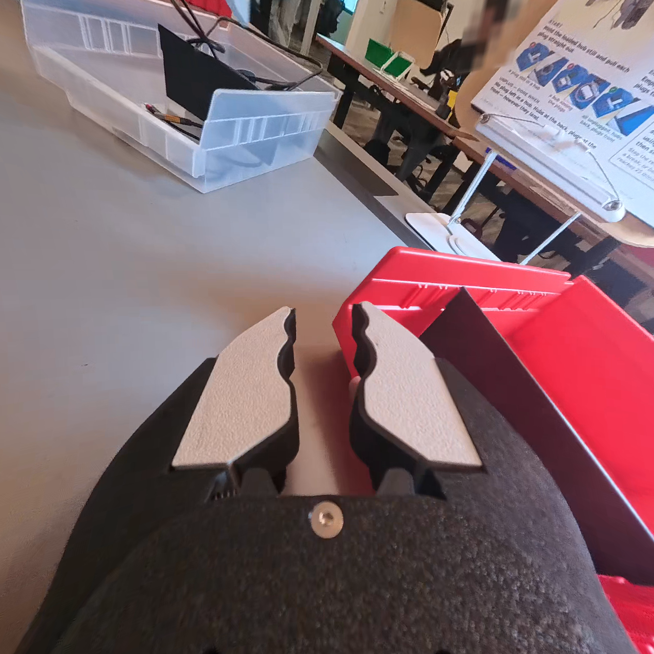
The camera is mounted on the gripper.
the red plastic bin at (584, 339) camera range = 30.1 cm
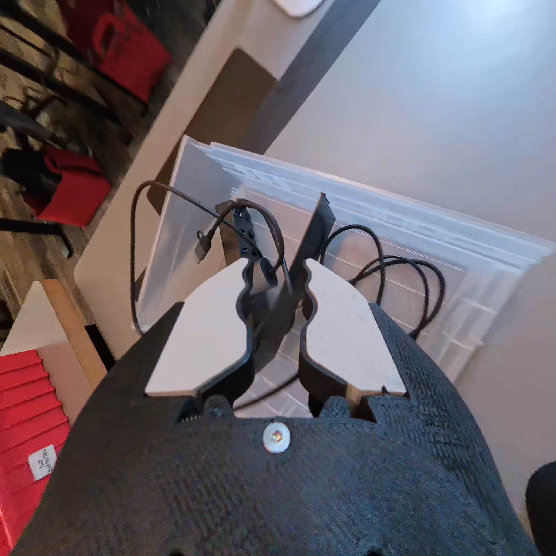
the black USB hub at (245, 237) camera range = 24.6 cm
